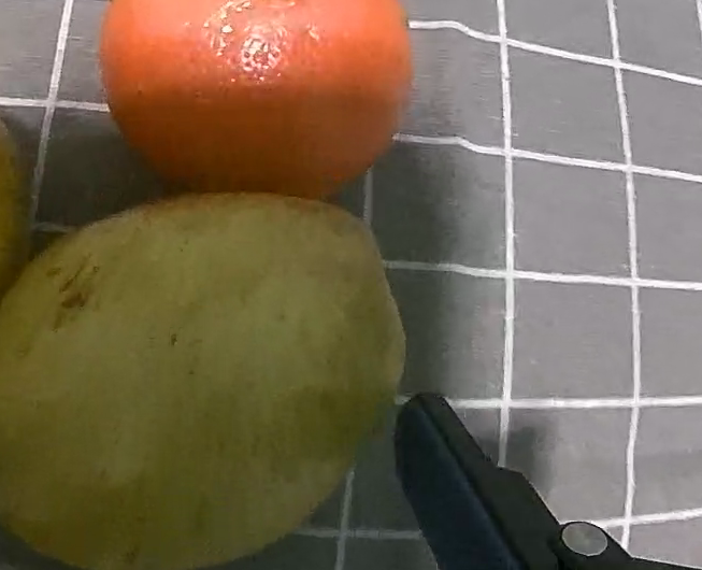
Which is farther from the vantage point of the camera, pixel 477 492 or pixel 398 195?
pixel 398 195

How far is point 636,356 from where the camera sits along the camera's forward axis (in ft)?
0.567

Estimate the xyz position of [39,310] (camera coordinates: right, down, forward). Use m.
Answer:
(-0.046, 0.004, 0.091)

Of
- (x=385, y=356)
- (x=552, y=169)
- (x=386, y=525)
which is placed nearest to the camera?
(x=385, y=356)

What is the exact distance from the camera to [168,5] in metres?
0.109

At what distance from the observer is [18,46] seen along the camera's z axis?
14.7cm

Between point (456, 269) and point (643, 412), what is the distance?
0.069 metres

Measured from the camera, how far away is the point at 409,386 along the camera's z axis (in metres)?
0.159

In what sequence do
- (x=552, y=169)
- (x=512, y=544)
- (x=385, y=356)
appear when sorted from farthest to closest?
(x=552, y=169) → (x=385, y=356) → (x=512, y=544)

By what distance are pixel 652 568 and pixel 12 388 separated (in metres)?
0.097

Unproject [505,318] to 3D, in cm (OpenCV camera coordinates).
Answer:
(4.0, 0.9, 16.7)

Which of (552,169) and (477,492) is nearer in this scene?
(477,492)

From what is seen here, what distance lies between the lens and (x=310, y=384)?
0.092 meters

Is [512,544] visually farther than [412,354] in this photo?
No

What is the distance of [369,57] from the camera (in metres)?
0.118

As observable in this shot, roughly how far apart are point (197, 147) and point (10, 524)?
74 millimetres

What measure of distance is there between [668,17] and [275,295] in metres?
0.176

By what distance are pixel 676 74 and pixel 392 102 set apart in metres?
0.121

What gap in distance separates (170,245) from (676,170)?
0.160 metres

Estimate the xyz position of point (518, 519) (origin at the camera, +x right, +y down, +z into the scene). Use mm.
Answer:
(25, 32, 87)

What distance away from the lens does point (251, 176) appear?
0.121m

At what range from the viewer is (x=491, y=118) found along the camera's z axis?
173 mm

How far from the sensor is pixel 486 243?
0.554 feet
